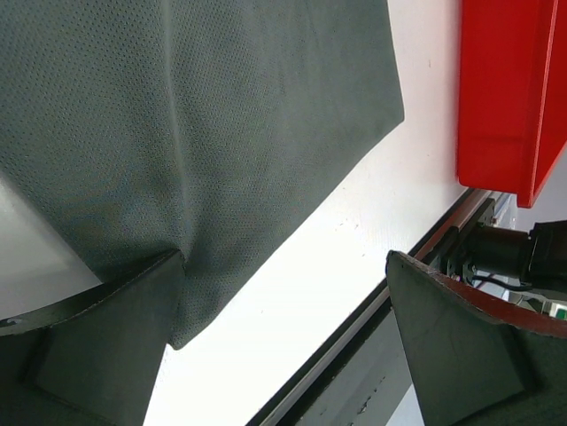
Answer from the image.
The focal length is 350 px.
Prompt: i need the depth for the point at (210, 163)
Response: The depth is 5.9 inches.

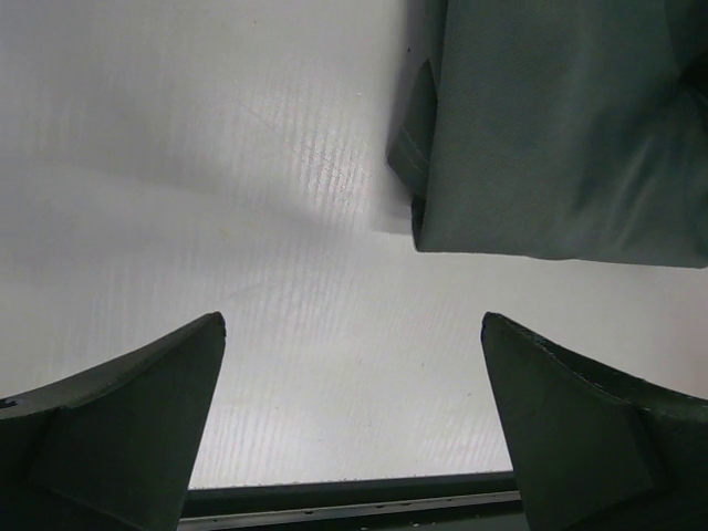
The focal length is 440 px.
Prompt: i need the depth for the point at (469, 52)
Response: The depth is 7.2 inches.

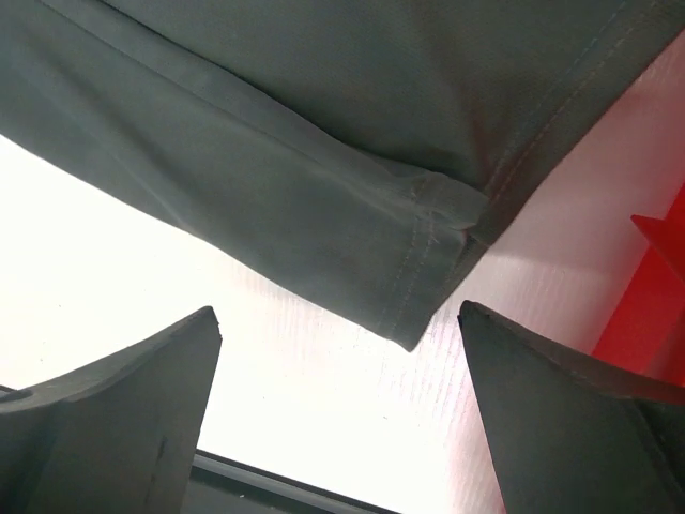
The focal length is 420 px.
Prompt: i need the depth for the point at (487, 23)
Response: The depth is 5.1 inches.

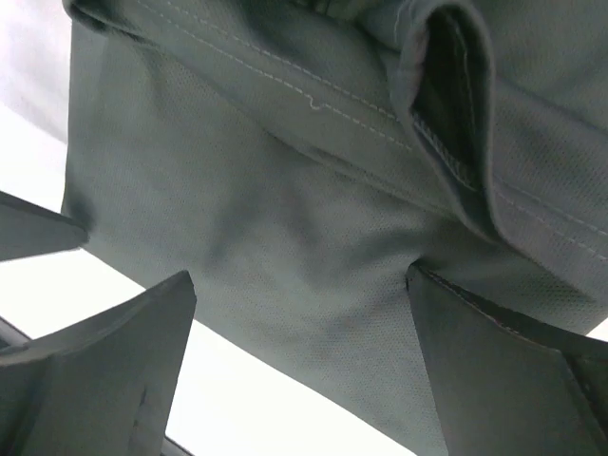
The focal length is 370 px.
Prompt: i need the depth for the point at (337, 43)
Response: The depth is 5.1 inches.

